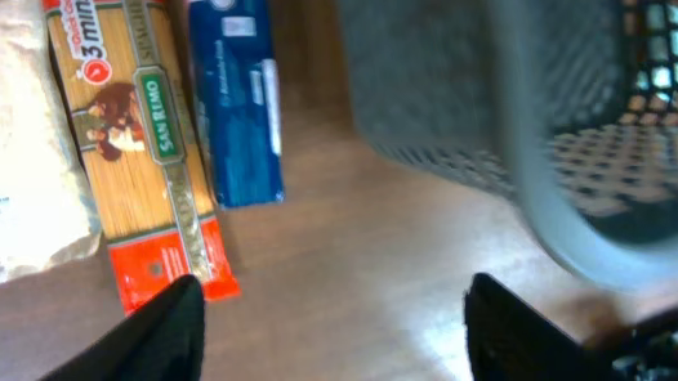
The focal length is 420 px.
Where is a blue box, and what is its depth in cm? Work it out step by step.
Location: (235, 65)
Endpoints: (193, 64), (273, 57)
Size in the image = √((273 - 193)² + (64 - 57)²) = 80 px
Actual size ≈ 5.9 cm
Distance from the camera = focal length · actual size / size in the image = 420 · 5.9 / 80 = 31.0 cm
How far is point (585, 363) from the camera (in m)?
0.061
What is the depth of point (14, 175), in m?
0.310
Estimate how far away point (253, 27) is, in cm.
31.8
